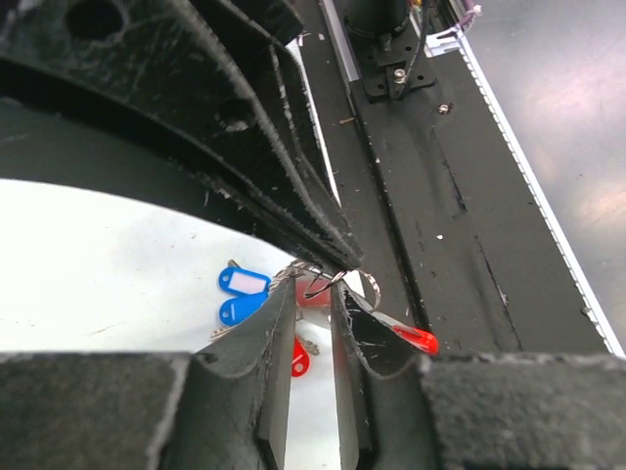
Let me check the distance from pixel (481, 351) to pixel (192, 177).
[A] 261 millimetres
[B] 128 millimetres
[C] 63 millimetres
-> [A]
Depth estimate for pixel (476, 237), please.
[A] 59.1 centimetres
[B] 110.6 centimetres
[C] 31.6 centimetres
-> [C]
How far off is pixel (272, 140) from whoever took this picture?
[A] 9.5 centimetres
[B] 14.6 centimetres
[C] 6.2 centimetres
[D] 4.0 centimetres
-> [A]
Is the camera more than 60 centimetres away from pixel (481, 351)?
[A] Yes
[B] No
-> [B]
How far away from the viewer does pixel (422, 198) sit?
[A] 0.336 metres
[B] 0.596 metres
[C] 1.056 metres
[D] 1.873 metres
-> [A]
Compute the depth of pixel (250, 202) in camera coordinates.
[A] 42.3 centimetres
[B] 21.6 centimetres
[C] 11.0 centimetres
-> [C]
